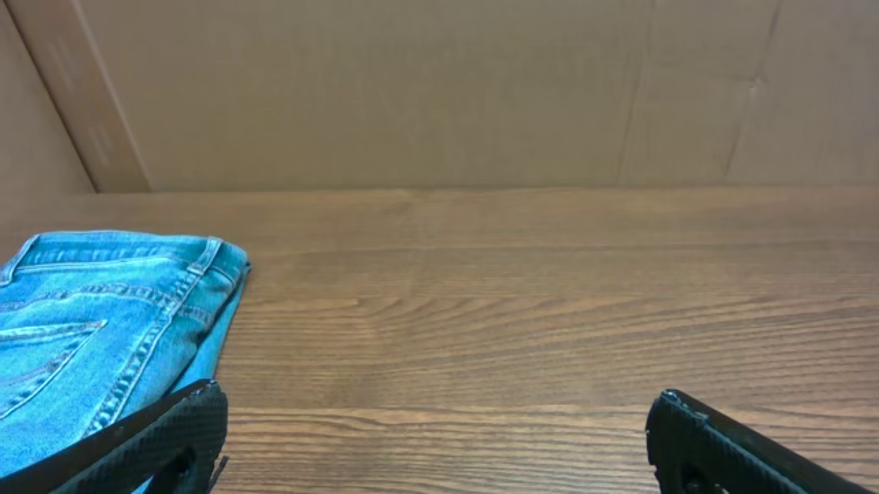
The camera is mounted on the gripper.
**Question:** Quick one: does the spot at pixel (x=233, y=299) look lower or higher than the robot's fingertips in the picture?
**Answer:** higher

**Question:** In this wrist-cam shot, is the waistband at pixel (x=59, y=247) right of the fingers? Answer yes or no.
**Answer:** no

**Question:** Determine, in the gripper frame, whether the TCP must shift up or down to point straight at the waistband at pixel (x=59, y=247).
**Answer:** down

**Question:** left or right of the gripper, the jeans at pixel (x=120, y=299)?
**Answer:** left

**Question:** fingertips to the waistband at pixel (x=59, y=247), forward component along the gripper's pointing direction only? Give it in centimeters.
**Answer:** approximately 26.9 centimeters

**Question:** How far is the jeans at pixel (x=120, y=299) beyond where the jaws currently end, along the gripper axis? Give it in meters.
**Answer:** approximately 0.203 meters

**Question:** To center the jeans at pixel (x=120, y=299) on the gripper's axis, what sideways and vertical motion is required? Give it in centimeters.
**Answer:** left: 23.5 centimeters, down: 10.5 centimeters

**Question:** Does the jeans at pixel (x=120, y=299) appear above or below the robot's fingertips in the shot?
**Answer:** above

